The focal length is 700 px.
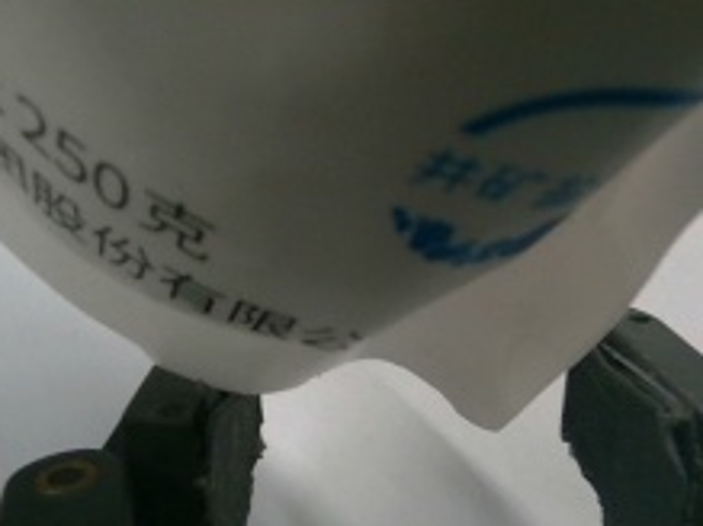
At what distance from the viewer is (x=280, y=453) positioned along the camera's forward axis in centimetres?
12.6

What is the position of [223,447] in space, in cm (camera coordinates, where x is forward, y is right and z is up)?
(7.4, -1.4, -2.0)

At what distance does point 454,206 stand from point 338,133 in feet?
0.037

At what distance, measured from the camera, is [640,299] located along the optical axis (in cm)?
16.0

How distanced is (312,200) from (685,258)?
0.470ft

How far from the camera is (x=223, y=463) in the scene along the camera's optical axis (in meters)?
0.074

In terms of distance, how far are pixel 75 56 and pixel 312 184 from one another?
1.9 centimetres

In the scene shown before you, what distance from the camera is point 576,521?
12.2cm

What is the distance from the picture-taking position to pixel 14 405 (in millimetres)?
127

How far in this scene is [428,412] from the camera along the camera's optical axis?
135mm

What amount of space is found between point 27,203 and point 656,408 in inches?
2.67

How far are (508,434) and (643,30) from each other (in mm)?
100

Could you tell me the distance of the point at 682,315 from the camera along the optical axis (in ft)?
0.517

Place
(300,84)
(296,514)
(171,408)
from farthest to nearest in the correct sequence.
1. (296,514)
2. (171,408)
3. (300,84)

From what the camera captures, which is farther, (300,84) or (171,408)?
(171,408)

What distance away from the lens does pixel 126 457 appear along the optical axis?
6.9 cm

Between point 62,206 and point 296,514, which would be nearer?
point 62,206

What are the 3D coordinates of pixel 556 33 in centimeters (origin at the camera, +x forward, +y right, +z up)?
(4.5, 1.3, 1.4)

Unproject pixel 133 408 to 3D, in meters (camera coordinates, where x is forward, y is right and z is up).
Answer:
(0.072, -0.023, -0.015)

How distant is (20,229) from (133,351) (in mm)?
73

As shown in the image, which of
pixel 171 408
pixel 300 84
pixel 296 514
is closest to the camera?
pixel 300 84

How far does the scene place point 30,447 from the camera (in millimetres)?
122
